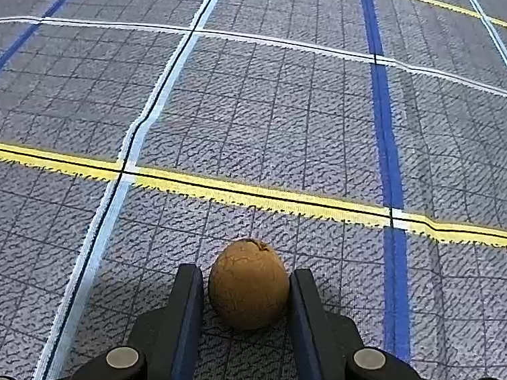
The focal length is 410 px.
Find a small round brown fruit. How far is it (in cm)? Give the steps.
Position in the image: (247, 277)
Edge pixels: (248, 239), (248, 329)
Size in pixels = 329 - 239 = 90 px
Physical size ≈ 2.6 cm
Depth = focal length × physical size / size in pixels = 410 × 2.6 / 90 = 11.8 cm
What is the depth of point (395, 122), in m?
0.18
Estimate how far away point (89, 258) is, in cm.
13.2
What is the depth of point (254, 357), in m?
0.11
